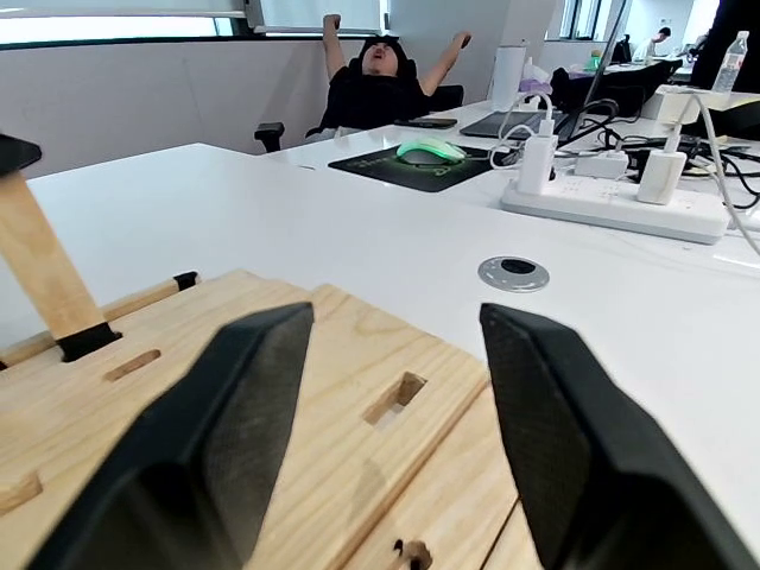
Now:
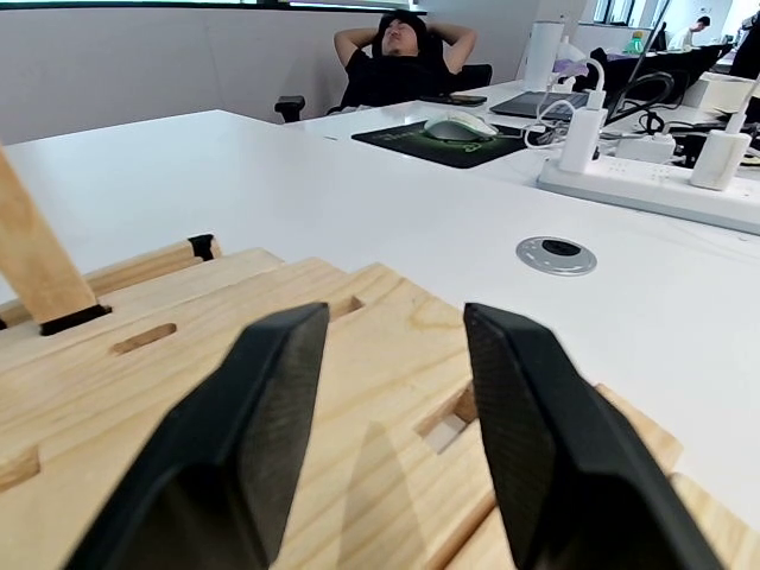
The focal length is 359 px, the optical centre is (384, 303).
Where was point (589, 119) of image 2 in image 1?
[541, 145]
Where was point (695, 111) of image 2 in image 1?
[653, 123]
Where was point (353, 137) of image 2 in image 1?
[329, 165]
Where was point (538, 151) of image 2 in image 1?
[503, 171]
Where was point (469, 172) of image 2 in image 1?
[438, 196]
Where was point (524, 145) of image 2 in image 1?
[490, 166]
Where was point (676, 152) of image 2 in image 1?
[630, 166]
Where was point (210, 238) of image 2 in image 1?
[194, 275]
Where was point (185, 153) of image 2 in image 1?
[168, 188]
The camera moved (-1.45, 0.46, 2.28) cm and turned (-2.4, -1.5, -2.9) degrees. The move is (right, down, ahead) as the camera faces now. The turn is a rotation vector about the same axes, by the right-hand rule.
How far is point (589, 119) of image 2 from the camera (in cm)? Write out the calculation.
Same point in image 1: (541, 145)
Lens distortion: small
Corrected for the turn = (541, 145) rotated by (2.4, 1.5, 2.9) degrees = (564, 133)
Parallax in x = 564 - 589 = -25 px
Pixels from centre = 564 - 384 = 180 px
Depth = (focal length * move right - pixels from centre * move ahead) / parallax = (359 * (-1.45) - 180 * 2.28) / (-25) = (-520.55 - 410.4) / (-25) = -930.95 / (-25) = 37.2 cm
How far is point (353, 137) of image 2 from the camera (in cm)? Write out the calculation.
Same point in image 1: (329, 165)
Lens distortion: small
Corrected for the turn = (329, 165) rotated by (2.4, 1.5, 2.9) degrees = (345, 146)
Parallax in y = 146 - 137 = 9 px, too small to triangulate
Estimated depth: about 62.0 cm
